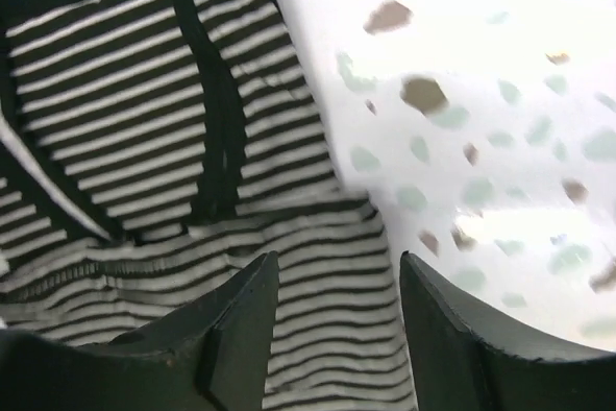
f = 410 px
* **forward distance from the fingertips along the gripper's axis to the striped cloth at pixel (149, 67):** 4.2in
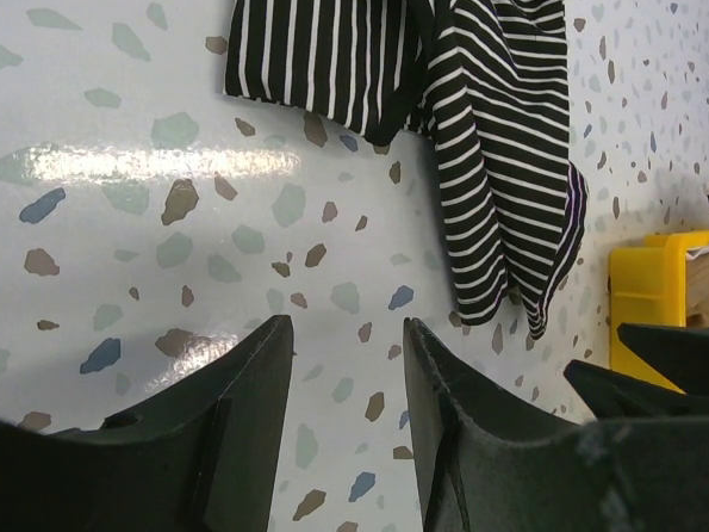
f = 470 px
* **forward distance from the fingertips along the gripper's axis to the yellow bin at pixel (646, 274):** 6.1in
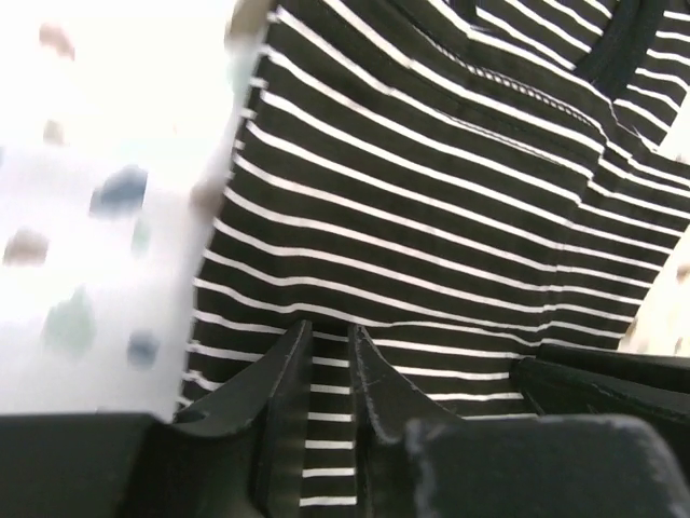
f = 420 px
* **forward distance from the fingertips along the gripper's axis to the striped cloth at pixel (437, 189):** 1.8in
